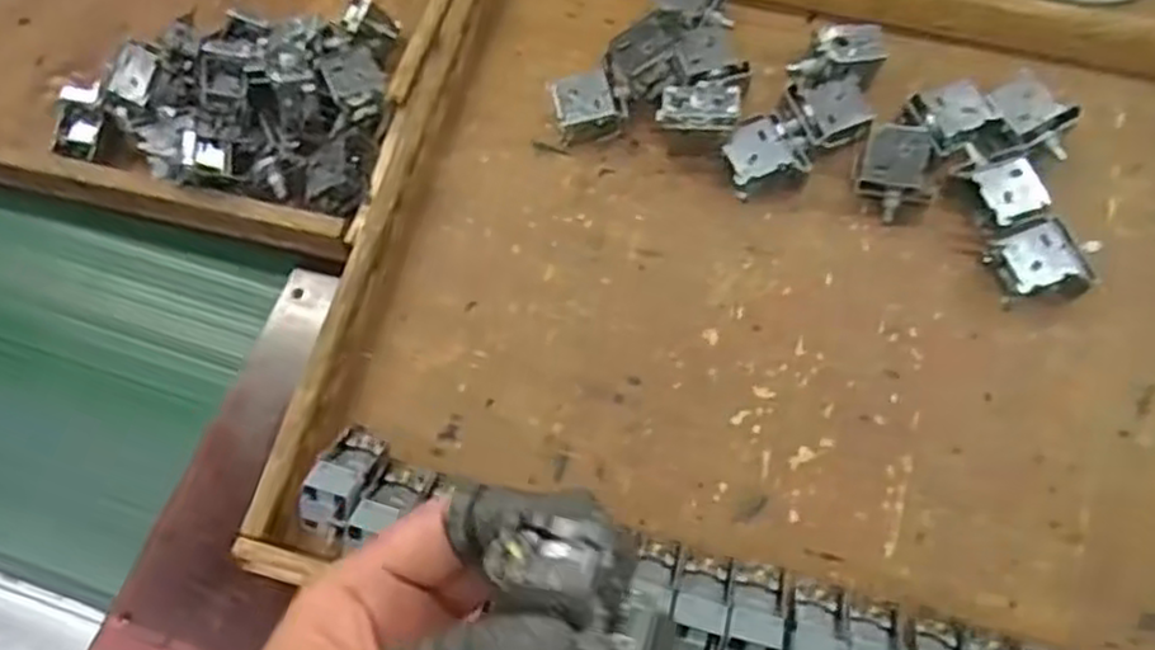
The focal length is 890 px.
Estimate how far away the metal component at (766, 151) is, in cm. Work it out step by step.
Endpoints: (729, 168), (805, 136)
Physical size ≈ 4.5 cm
Size in the image = √((805 − 729)² + (168 − 136)²) = 82 px
Depth = focal length × physical size ÷ size in the image = 890 × 4.5 ÷ 82 = 48.8 cm
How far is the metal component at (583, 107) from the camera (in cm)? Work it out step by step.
Endpoints: (555, 118), (624, 100)
Physical size ≈ 4.0 cm
Size in the image = √((624 − 555)² + (118 − 100)²) = 71 px
Depth = focal length × physical size ÷ size in the image = 890 × 4.0 ÷ 71 = 50.1 cm
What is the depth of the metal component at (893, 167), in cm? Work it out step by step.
Endpoints: (890, 122), (890, 223)
Physical size ≈ 5.3 cm
Size in the image = 223 − 122 = 101 px
Depth = focal length × physical size ÷ size in the image = 890 × 5.3 ÷ 101 = 46.7 cm
